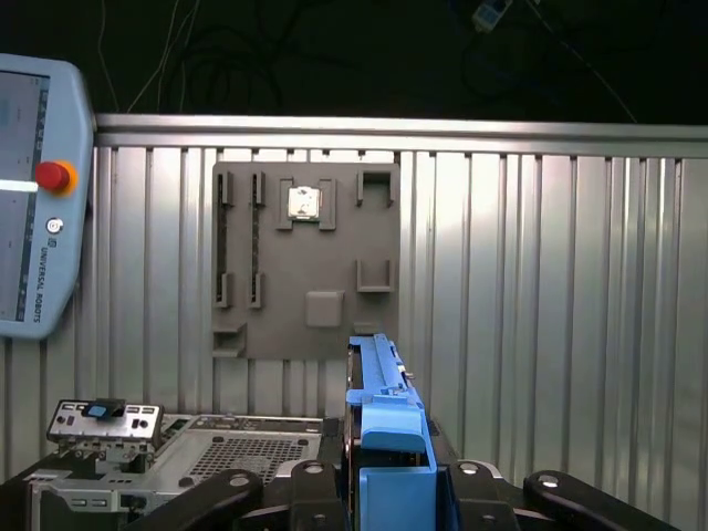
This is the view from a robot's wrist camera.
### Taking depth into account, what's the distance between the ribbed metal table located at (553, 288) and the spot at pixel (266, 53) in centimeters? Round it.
117

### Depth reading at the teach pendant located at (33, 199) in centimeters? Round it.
46

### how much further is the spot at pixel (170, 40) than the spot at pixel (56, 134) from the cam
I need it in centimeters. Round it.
86

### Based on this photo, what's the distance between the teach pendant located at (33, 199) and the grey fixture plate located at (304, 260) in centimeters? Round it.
29

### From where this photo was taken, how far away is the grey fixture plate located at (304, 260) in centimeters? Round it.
48

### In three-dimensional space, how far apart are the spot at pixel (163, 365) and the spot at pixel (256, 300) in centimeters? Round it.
14

